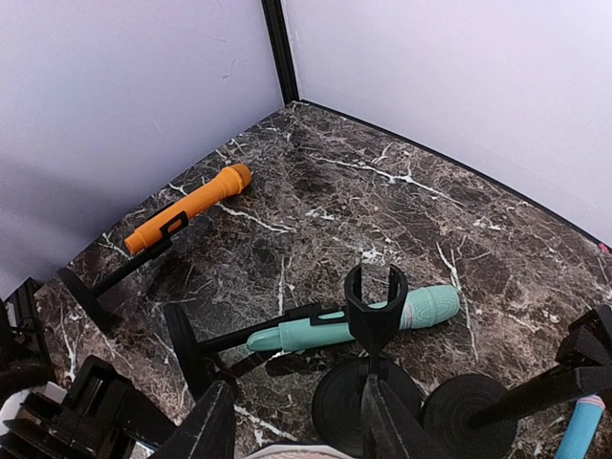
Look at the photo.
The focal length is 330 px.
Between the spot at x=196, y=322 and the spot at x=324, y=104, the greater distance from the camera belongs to the spot at x=324, y=104.
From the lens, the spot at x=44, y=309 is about 44.8 cm away.
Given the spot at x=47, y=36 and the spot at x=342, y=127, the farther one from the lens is the spot at x=342, y=127.
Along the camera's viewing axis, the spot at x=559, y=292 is 33.2 cm out.
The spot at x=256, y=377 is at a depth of 34.4 cm.
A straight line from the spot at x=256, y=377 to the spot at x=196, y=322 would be 11.2 cm long.
